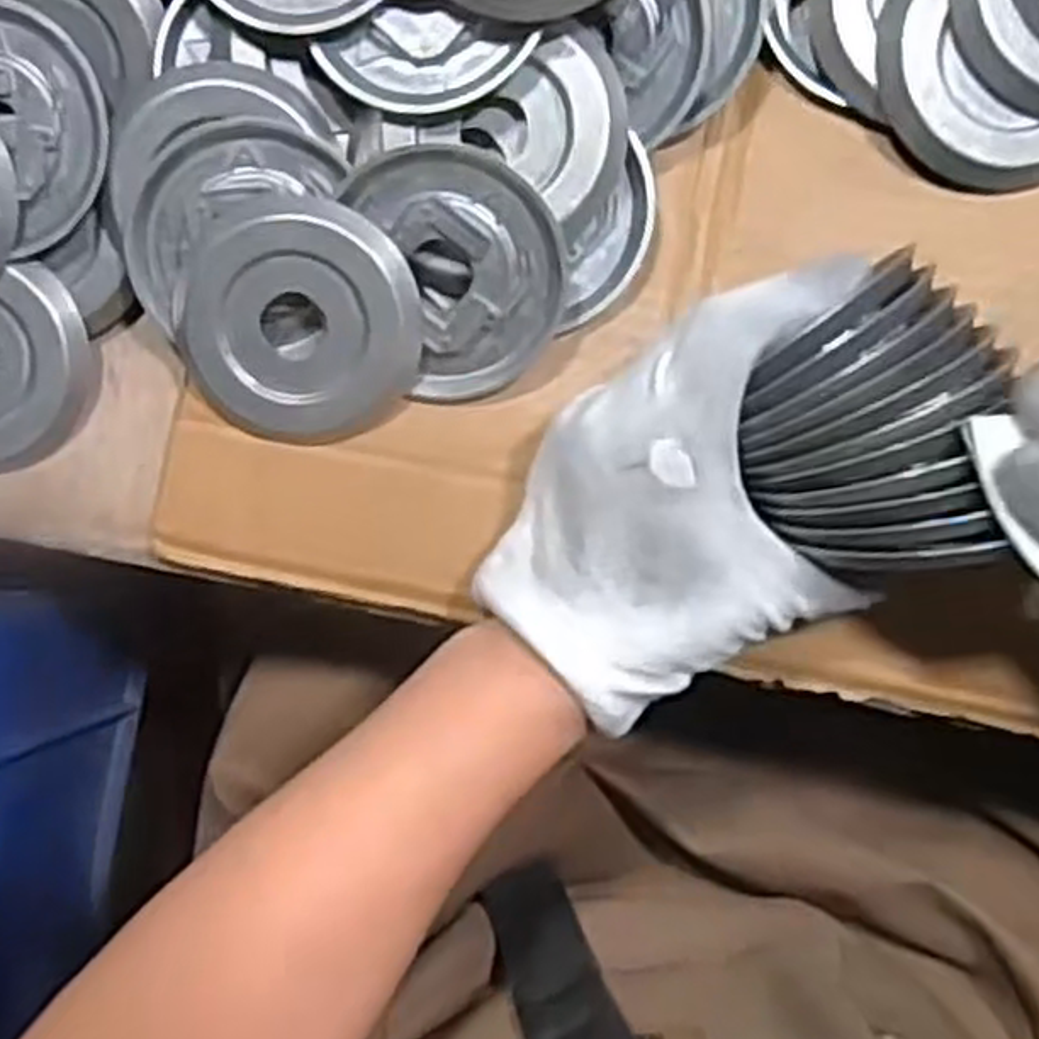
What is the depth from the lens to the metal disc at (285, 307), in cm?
40.7
